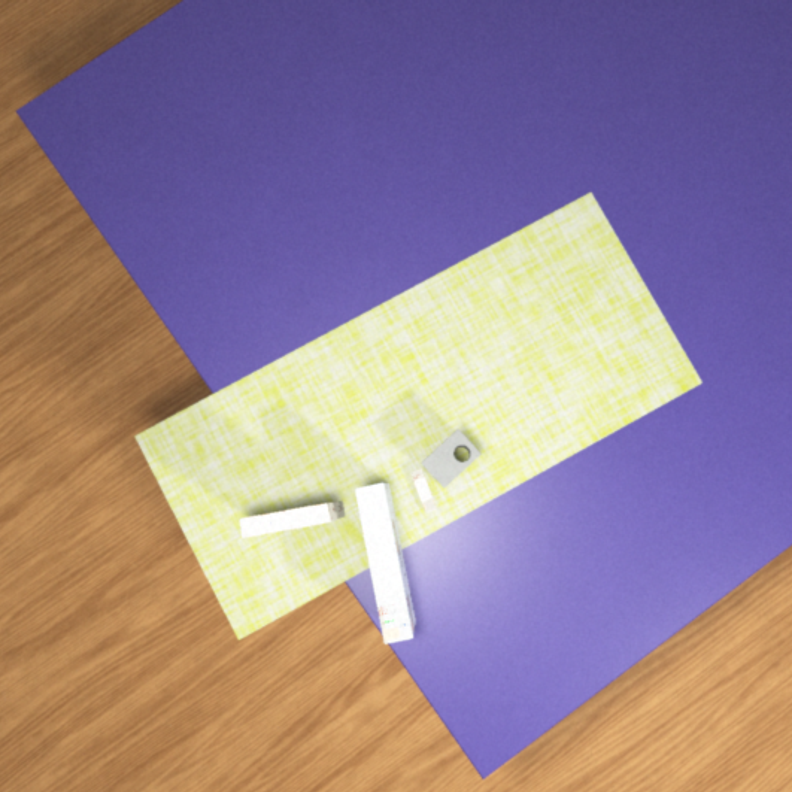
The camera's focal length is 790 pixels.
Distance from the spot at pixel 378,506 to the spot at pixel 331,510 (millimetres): 53 mm
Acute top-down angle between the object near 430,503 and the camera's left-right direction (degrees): 69 deg
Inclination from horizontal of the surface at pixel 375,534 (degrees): 0 deg
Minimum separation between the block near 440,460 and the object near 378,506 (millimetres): 49 mm
